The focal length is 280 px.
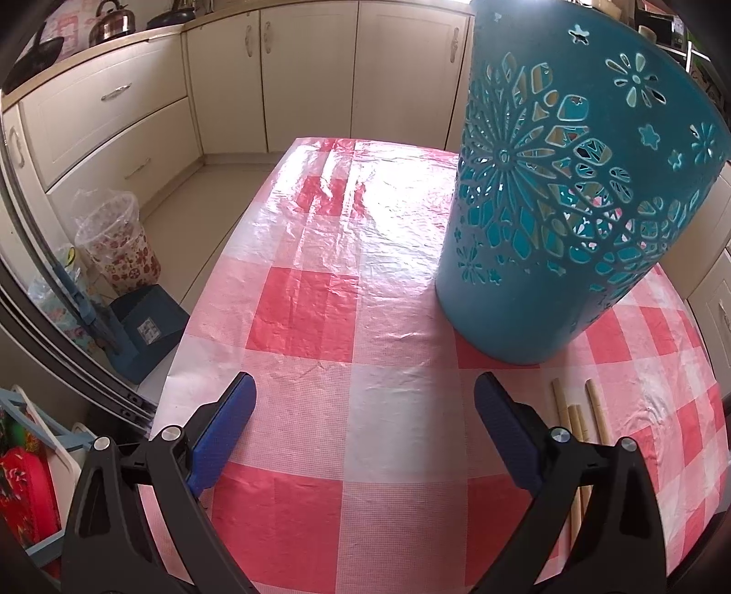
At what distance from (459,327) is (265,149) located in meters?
1.23

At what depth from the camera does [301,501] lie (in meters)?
0.09

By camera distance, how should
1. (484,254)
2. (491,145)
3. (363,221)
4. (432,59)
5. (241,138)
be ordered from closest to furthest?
(491,145) → (484,254) → (363,221) → (432,59) → (241,138)

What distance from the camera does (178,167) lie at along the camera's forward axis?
0.96 meters

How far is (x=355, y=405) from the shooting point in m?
0.12

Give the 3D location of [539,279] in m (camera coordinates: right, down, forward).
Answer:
(0.066, -0.007, 0.091)

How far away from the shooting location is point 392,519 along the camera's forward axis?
0.09 meters

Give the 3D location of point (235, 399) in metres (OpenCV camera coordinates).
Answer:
(-0.048, 0.039, 0.093)

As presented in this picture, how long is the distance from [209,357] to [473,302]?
5.23 inches

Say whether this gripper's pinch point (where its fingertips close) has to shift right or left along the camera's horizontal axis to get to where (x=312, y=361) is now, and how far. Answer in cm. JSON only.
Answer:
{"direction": "left", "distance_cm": 2.5}

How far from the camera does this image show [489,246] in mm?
104

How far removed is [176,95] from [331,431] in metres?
1.35

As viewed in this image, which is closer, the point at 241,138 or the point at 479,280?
the point at 479,280

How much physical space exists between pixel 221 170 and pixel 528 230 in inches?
53.52

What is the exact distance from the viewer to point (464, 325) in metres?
0.14

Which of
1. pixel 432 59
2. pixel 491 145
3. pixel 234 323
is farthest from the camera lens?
pixel 432 59

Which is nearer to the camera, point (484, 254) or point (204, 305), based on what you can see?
point (484, 254)

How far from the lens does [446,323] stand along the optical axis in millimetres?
153

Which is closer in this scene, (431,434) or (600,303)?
(600,303)

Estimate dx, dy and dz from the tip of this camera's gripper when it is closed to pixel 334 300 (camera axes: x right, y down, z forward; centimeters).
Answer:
(-1.6, -3.3, 2.5)

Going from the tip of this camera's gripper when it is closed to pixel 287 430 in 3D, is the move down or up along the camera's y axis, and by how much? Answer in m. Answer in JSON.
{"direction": "down", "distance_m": 0.023}

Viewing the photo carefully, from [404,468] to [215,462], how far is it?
76mm

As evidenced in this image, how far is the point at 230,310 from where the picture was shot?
0.14m

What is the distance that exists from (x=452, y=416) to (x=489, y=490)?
4.2 centimetres

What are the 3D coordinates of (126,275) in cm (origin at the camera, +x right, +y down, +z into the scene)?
(-65.2, -5.9, 56.6)

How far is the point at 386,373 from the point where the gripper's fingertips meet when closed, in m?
0.01

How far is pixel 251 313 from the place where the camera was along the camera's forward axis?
143 millimetres
